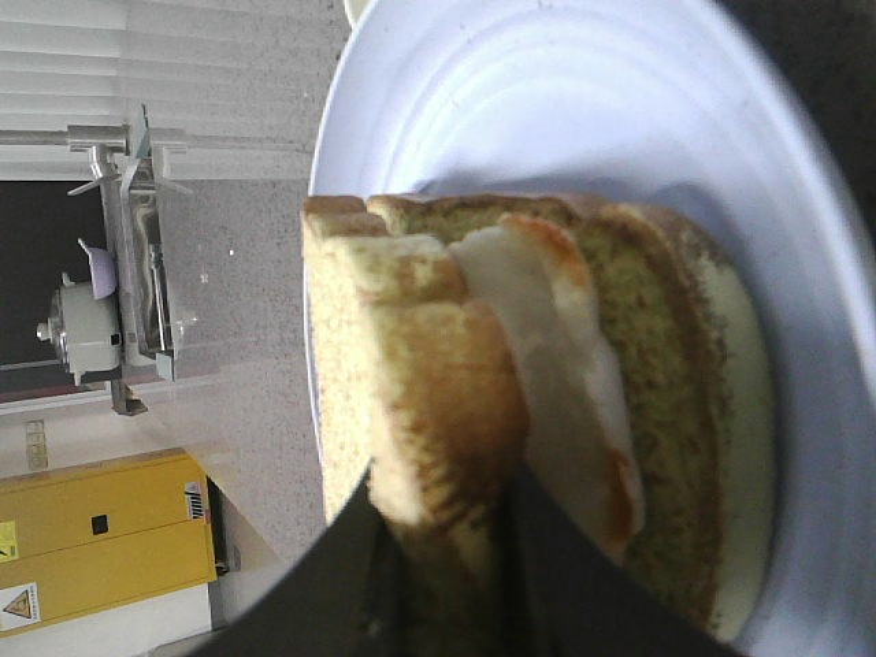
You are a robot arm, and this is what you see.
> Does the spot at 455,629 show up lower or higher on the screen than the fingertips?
Lower.
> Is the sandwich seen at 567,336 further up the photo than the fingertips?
Yes.
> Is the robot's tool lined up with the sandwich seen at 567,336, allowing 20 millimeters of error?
No.
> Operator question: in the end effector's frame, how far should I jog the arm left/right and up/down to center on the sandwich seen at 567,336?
Right by 20 millimeters, then up by 26 millimeters.
